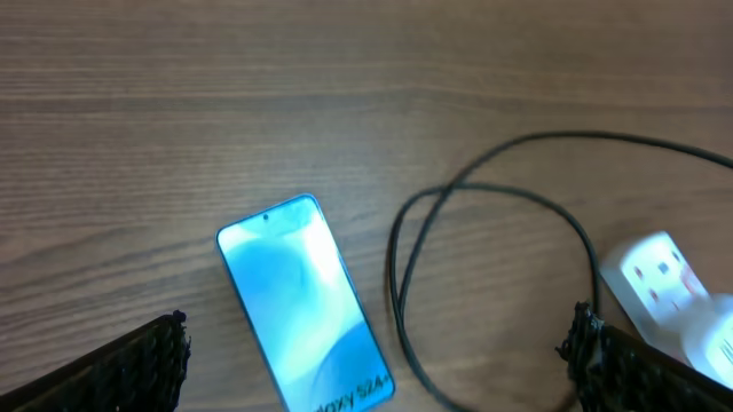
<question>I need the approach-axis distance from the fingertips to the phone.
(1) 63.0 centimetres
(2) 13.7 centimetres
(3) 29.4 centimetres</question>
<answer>(2) 13.7 centimetres</answer>
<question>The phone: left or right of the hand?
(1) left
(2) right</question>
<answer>(1) left</answer>
